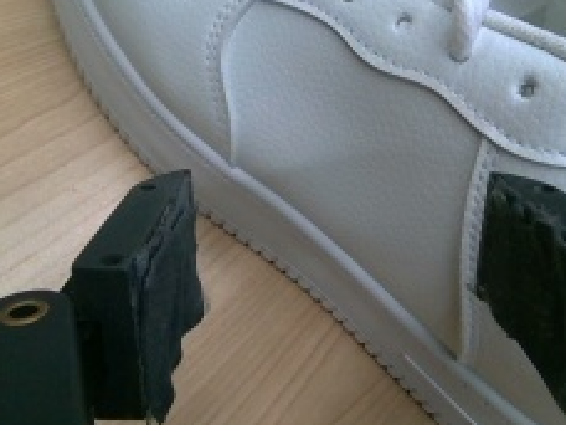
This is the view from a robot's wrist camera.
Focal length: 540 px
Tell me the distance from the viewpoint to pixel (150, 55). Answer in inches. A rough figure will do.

6 inches from the camera.

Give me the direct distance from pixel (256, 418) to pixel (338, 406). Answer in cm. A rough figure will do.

They're about 3 centimeters apart.

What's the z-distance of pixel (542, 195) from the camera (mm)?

I'd estimate 90 millimeters.

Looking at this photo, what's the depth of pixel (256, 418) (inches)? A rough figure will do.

It's roughly 6 inches from the lens.

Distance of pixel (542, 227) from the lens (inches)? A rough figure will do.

About 3 inches.

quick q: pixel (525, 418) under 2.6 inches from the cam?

no

